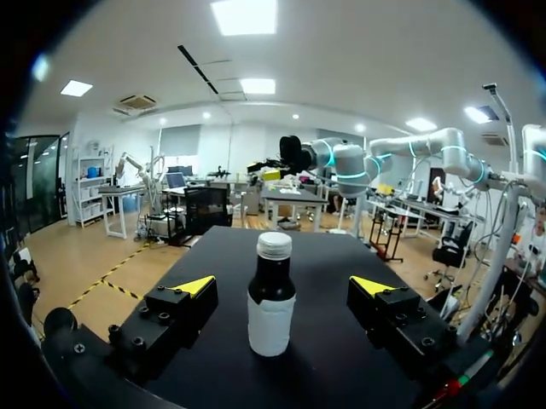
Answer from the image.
What's nearer the camera in this picture, the bottle @ (272,299) or pixel (174,240)? The bottle @ (272,299)
What's nearer the camera in this picture, pixel (159,231) or pixel (291,141)? Pixel (291,141)
What's nearer the camera in this picture, pixel (318,81) or pixel (241,166)? Pixel (318,81)
What's nearer the camera in this picture, pixel (154,236) or pixel (333,326)? Pixel (333,326)
